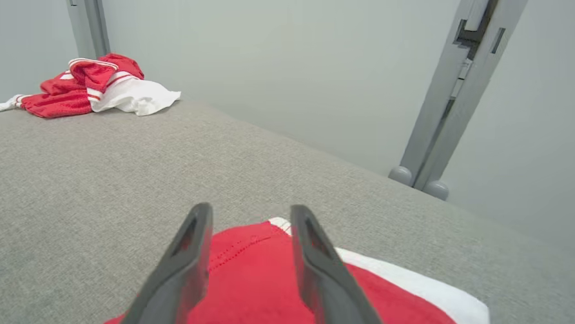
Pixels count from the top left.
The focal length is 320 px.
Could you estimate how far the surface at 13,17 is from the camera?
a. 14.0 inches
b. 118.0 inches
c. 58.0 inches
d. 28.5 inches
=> d. 28.5 inches
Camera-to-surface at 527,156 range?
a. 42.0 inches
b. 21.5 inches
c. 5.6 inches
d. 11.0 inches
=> b. 21.5 inches
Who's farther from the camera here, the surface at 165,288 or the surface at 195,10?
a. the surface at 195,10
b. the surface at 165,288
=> a. the surface at 195,10
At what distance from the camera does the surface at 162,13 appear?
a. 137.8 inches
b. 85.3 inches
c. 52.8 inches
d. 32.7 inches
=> d. 32.7 inches
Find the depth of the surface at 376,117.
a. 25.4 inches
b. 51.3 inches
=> a. 25.4 inches
